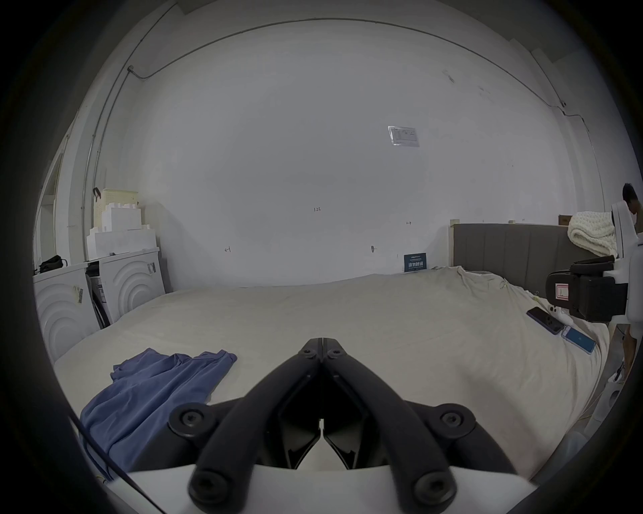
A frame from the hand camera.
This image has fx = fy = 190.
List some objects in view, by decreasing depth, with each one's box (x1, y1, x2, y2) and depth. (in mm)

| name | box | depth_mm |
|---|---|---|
| dark blue sign | [404, 253, 427, 272] | 1214 |
| white paper notice | [388, 126, 419, 147] | 1090 |

